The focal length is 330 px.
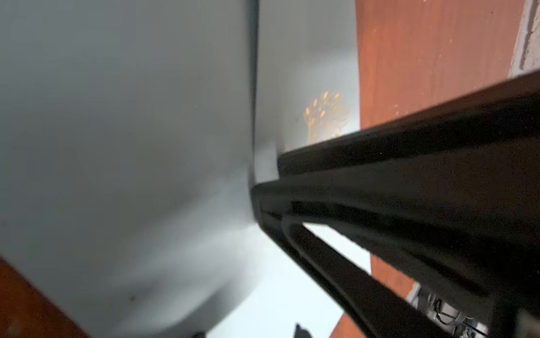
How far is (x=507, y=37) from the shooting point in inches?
16.73

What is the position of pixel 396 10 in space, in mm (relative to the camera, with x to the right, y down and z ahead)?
(59, -69, 156)

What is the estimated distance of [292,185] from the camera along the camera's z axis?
8.4cm

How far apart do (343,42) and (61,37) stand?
0.10 meters

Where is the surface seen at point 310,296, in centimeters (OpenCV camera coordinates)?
(1.8, 5.4, 15.3)

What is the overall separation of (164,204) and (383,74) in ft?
0.41

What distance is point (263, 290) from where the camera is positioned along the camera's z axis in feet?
0.40

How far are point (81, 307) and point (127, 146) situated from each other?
0.03 meters

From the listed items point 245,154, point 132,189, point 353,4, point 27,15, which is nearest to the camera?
point 27,15

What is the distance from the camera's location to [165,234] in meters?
0.08

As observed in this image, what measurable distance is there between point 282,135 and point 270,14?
3.5cm

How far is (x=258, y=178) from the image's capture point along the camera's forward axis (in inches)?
4.09

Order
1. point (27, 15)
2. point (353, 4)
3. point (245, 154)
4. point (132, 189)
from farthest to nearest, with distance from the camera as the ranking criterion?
point (353, 4) → point (245, 154) → point (132, 189) → point (27, 15)

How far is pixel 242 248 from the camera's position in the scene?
106 millimetres

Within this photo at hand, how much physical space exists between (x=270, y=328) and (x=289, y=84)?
0.09 metres

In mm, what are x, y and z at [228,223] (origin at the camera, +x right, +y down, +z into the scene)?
(-13, 15, 98)

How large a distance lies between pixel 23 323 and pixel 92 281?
0.043 feet

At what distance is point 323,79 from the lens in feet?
0.39

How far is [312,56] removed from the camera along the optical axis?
0.11 metres

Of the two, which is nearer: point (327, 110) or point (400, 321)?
point (400, 321)

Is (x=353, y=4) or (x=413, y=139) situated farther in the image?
(x=353, y=4)

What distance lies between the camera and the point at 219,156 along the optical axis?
8.9 cm
